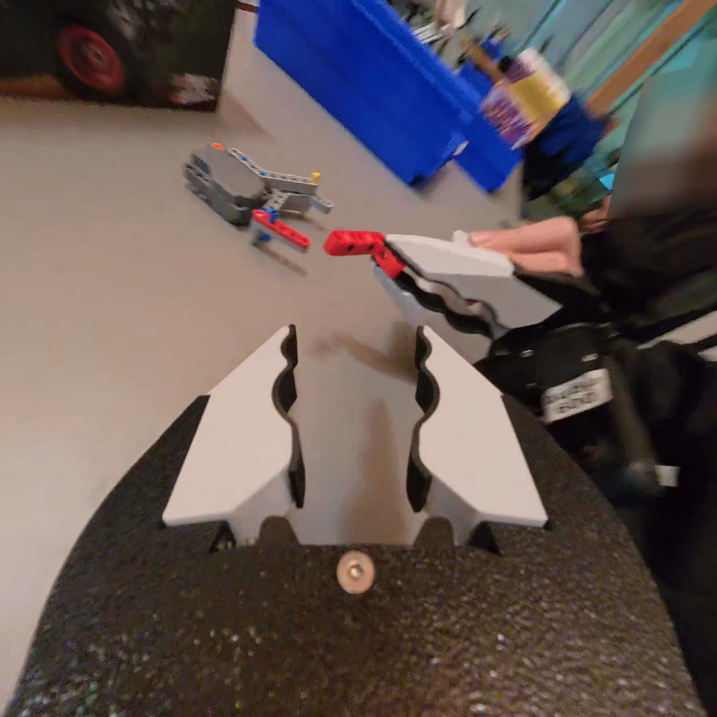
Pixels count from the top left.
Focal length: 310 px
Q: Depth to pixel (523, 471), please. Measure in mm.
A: Depth: 71 mm.
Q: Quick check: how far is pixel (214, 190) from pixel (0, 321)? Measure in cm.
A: I'd say 13.4 cm.
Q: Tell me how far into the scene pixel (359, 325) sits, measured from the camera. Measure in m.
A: Pixel (359, 325) sits about 0.236 m away.
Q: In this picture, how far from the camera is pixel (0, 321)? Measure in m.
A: That's 0.122 m.
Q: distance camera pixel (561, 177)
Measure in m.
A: Roughly 2.979 m from the viewpoint.
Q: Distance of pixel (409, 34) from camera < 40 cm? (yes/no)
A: no
